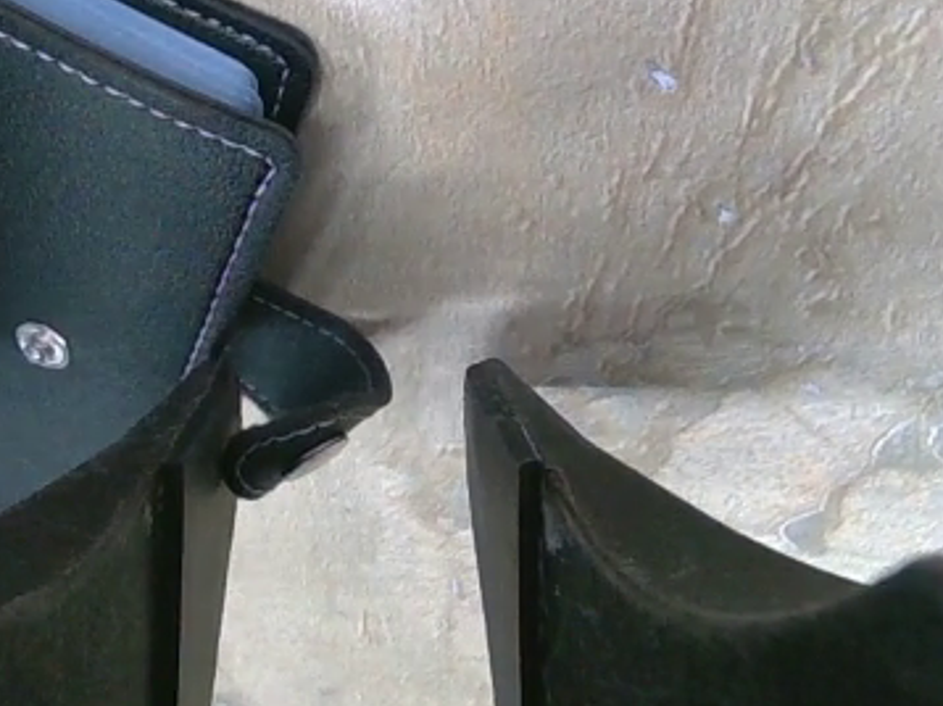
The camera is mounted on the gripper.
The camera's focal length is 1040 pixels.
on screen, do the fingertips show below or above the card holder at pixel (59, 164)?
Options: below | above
below
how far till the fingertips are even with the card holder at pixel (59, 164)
0.4 in
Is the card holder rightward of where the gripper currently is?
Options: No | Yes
No
